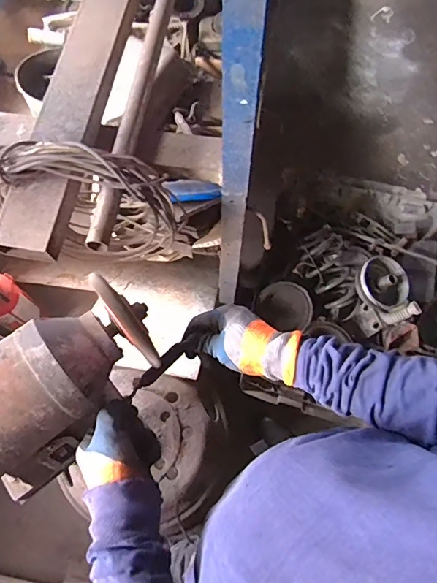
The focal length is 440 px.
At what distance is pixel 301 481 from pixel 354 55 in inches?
89.93

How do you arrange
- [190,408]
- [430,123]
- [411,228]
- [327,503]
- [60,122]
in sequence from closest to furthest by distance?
1. [327,503]
2. [60,122]
3. [190,408]
4. [411,228]
5. [430,123]

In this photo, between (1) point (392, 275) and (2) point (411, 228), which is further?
(2) point (411, 228)

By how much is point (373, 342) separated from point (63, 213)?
4.023 ft

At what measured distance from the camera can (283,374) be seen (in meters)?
0.516

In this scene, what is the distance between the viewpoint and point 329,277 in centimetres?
164.1

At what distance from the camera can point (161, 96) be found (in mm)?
1288

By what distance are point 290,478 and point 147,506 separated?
0.526 ft

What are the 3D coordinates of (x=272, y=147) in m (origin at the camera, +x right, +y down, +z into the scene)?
(0.210, -0.555, 1.683)

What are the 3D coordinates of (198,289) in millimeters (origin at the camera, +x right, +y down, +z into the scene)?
(-72, -7, 1550)

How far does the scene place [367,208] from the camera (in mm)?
1724

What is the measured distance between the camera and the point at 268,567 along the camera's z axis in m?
0.327

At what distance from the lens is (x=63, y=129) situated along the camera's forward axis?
2.564ft

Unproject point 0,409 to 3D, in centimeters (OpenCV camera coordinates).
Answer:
(-22.1, 12.0, 44.2)

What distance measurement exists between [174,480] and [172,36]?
4.706 ft

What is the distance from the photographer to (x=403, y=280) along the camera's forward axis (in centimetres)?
153.4

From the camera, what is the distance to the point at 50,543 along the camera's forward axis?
1340 millimetres

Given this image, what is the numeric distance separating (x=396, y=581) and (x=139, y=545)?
25.1 cm

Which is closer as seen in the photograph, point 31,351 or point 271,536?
point 271,536

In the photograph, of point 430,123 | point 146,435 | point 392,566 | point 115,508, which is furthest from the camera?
point 430,123

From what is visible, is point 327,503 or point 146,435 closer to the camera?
point 327,503

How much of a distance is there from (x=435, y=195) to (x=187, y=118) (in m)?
1.017

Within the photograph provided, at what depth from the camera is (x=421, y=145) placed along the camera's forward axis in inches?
76.39
